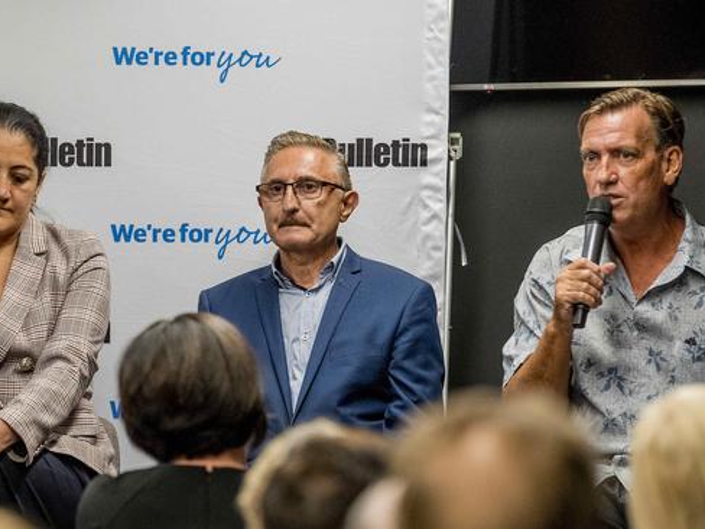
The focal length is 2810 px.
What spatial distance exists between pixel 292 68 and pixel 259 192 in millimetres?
815

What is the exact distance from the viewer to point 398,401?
25.2 ft

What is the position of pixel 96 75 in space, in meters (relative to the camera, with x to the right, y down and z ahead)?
(-0.83, -0.61, 9.12)

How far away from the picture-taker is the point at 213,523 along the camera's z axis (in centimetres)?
473

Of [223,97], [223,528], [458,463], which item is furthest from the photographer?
[223,97]

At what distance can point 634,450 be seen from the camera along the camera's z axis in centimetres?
317

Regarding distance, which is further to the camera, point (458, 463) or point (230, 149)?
point (230, 149)

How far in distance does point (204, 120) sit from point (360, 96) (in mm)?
540

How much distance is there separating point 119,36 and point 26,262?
1.30 meters

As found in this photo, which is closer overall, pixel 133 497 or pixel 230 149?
pixel 133 497

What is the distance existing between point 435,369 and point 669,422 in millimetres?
4696

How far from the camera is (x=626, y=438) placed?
7349 millimetres

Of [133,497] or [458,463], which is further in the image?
[133,497]

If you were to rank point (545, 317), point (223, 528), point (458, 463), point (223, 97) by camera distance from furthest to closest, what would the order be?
1. point (223, 97)
2. point (545, 317)
3. point (223, 528)
4. point (458, 463)

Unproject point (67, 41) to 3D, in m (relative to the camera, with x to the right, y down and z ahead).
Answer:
(-0.93, -0.73, 9.13)

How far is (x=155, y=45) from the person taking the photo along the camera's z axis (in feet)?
29.9

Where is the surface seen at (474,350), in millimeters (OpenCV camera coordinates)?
(404, 284, 9292)

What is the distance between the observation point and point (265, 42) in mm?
9029

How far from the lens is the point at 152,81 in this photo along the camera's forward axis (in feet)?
29.8

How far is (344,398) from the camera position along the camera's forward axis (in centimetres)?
768

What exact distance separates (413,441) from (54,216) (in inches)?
262

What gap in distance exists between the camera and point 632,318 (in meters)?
7.50

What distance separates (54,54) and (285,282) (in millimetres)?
1423
